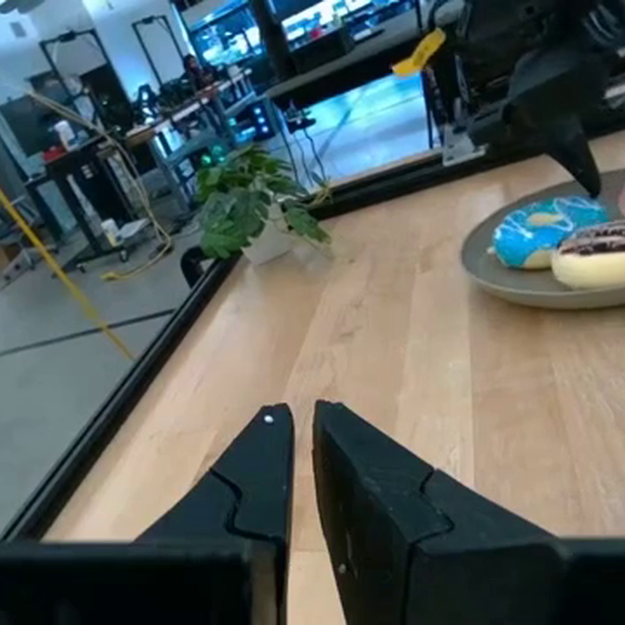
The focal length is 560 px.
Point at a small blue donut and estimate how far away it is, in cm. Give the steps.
Location: (530, 233)
Endpoints: (502, 261), (583, 198)
Size in pixels = √((583 - 502)² + (261 - 198)²) = 103 px
Actual size ≈ 7.7 cm
Depth = focal length × actual size / size in pixels = 560 × 7.7 / 103 = 41.9 cm
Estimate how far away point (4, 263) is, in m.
5.41
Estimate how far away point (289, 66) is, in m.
1.23
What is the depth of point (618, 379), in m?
0.31
